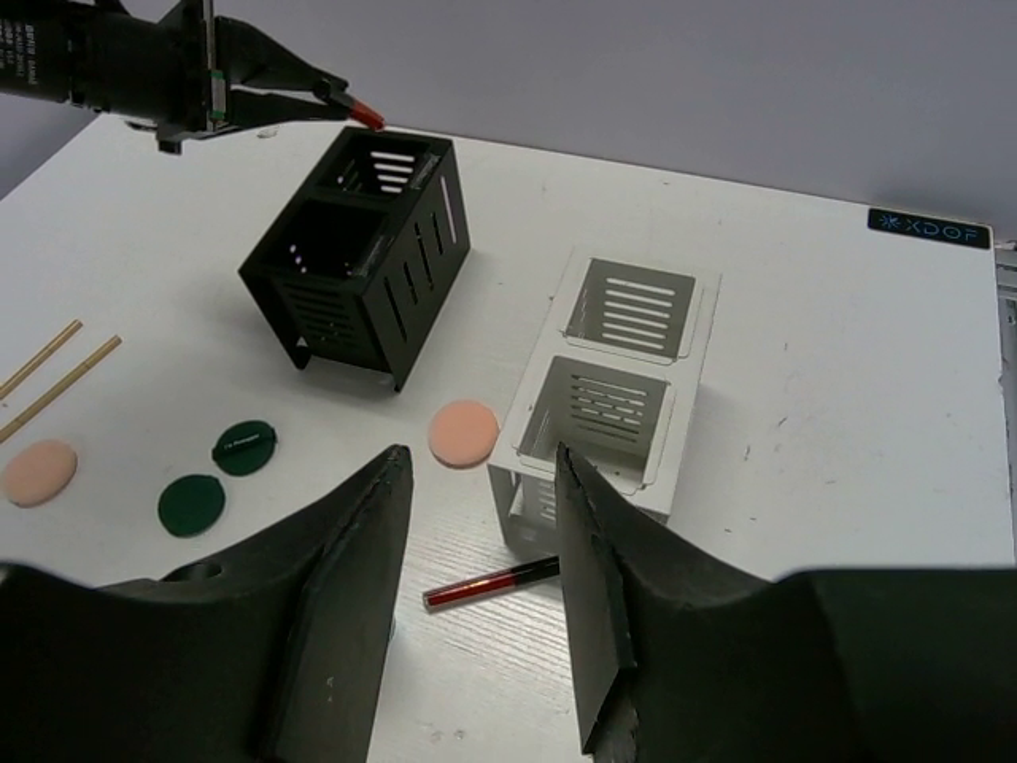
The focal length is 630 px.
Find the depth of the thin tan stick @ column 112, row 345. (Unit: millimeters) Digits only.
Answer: 613
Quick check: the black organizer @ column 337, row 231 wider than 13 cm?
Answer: Yep
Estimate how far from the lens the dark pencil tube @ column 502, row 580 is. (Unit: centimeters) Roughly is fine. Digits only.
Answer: 44
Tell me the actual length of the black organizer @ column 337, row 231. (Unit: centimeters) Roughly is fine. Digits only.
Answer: 23
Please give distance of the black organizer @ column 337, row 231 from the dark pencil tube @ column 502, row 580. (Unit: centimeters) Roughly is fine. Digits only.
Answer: 32
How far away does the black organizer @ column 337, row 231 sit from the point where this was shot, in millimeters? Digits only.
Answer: 532
